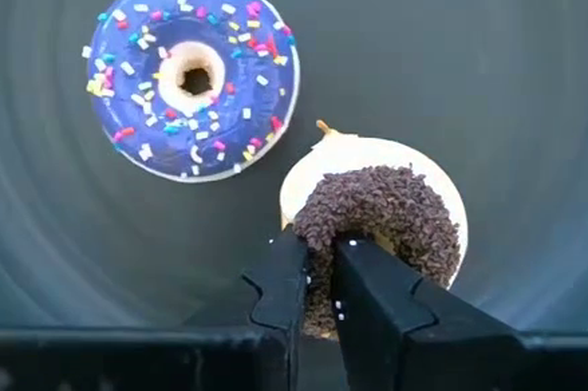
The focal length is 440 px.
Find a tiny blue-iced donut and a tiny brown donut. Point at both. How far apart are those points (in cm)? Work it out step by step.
Tiny blue-iced donut: pixel (190, 51), depth: about 9.8 cm
Tiny brown donut: pixel (375, 200), depth: about 9.6 cm
Gap across the image: about 5.3 cm
Depth gap = 9.8 - 9.6 = 0.2 cm
Distance = sqrt(gap across the image^2 + depth gap^2) = sqrt(5.3^2 + 0.2^2) = 5.3 cm
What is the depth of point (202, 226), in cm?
11.4
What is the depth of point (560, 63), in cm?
11.8
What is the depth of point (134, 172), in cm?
11.2
